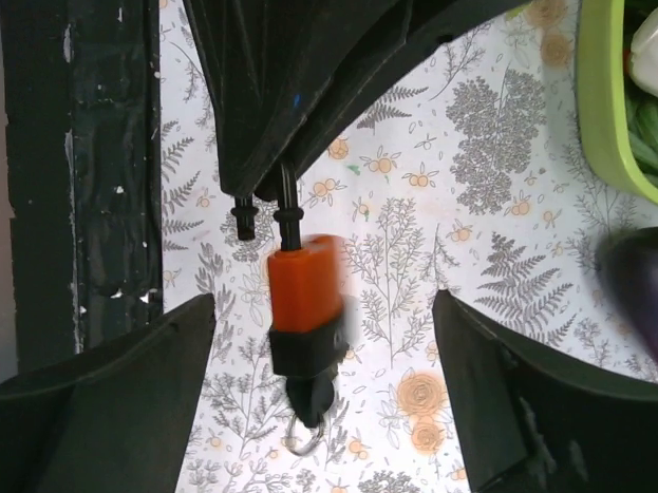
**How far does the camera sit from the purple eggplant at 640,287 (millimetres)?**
Approximately 325 millimetres

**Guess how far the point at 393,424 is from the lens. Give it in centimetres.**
Approximately 38.4 centimetres

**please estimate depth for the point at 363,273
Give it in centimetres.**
Approximately 37.4 centimetres

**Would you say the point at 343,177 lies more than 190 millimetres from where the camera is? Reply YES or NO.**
YES

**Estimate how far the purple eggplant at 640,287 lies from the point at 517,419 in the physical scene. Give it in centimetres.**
Approximately 31.8 centimetres

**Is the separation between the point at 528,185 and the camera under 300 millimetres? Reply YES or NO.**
NO

